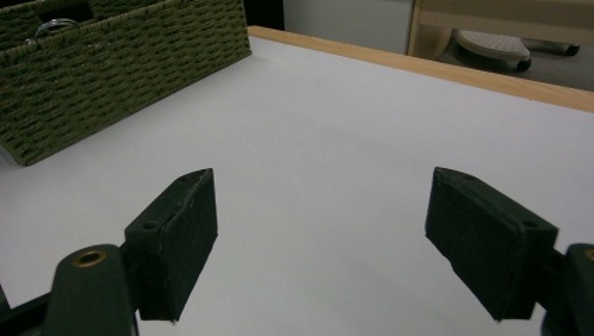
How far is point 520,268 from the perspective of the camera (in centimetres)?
6.7

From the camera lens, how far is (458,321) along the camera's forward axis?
19.1cm

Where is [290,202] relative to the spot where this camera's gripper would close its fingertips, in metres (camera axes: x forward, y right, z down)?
(0.167, -0.014, 0.025)

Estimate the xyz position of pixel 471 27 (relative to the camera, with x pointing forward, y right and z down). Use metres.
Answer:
(1.257, 0.728, -0.585)

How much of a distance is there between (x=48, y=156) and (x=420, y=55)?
5.220 ft

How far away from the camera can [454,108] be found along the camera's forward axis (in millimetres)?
362

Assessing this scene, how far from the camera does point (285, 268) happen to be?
0.23m

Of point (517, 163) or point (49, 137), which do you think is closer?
point (517, 163)

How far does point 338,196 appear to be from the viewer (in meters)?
0.28

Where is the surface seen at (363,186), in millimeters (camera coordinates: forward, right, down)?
(284, 63, 18)

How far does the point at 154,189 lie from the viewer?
310 millimetres

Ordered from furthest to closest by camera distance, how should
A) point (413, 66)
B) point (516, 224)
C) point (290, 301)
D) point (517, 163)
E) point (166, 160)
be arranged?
point (413, 66) → point (166, 160) → point (517, 163) → point (290, 301) → point (516, 224)

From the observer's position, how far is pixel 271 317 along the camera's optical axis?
0.20m

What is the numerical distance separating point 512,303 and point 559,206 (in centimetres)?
24.2

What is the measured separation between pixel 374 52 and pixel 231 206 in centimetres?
41.5

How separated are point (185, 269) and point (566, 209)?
298mm

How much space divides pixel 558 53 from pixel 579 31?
2.497ft

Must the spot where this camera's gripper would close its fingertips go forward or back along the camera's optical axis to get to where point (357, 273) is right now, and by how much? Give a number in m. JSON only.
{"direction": "forward", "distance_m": 0.110}

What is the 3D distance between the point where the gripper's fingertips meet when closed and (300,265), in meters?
0.14

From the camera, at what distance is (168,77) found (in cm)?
44.7

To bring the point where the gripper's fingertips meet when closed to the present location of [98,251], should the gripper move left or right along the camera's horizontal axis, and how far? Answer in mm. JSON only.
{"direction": "left", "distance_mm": 52}

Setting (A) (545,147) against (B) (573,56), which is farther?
(B) (573,56)

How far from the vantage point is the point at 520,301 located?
0.230ft

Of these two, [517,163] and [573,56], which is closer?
[517,163]

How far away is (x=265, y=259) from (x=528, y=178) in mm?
243

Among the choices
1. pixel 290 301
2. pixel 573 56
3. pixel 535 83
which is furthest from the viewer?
pixel 573 56

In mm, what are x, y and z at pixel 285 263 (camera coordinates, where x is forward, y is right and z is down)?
(233, -9, 74)
